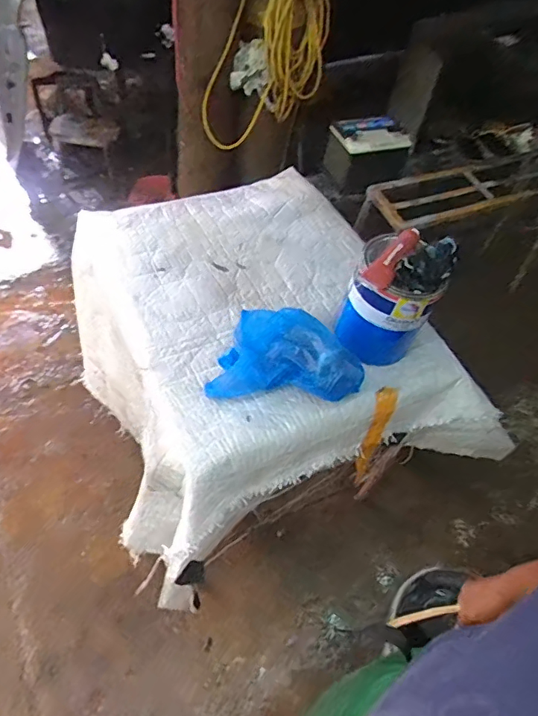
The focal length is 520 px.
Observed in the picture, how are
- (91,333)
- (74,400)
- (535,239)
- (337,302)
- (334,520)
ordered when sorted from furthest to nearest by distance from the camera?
(535,239) → (74,400) → (334,520) → (91,333) → (337,302)

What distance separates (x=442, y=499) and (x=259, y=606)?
746 mm

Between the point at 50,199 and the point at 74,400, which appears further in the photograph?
the point at 50,199

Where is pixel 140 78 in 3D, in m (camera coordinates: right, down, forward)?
(-0.623, -1.356, 2.495)

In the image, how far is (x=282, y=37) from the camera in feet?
5.79

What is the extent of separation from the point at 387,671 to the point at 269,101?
192.8 centimetres

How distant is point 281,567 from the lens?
1.49 m

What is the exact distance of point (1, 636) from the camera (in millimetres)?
1321

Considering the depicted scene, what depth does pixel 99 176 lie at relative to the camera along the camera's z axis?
250.5cm

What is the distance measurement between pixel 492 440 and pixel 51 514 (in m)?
1.24

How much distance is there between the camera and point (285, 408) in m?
0.95

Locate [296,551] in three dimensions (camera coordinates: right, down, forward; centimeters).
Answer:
(8.2, 56.7, 150.5)

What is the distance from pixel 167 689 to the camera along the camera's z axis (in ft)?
4.25

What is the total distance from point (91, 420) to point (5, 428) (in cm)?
26.6

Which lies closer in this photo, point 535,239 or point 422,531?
point 422,531

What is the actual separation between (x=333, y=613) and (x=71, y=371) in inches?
47.18

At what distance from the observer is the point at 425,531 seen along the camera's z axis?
1.68 meters

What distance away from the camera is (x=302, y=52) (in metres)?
1.92

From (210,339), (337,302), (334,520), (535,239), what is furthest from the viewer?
(535,239)

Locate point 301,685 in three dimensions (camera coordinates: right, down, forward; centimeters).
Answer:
(8.7, 88.1, 138.6)

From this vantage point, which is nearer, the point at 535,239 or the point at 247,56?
the point at 247,56

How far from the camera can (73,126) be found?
236.6cm

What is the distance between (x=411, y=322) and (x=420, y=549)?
35.92 inches
